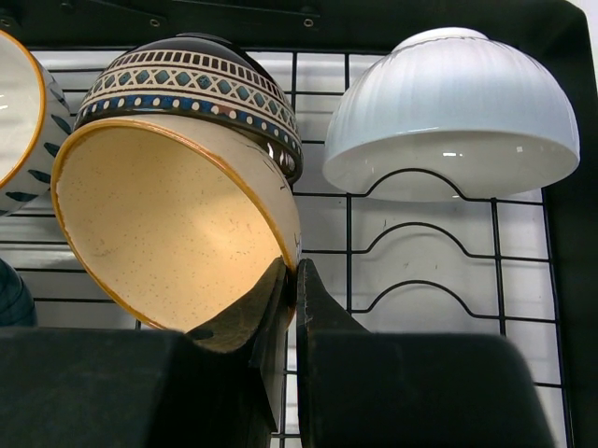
Measured from the camera, the patterned bowl seen at <190, 75> is 5.8 in away.
The pale white bowl seen at <460, 106> measures 3.8 in across.
In the real scene, the patterned bowl seen at <190, 75> and the pale white bowl seen at <460, 106> are separated by 4.2 in, point to point.
In the comparison between the pale white bowl seen at <460, 106> and the tan speckled bowl seen at <175, 215>, the closer to the camera is the pale white bowl.
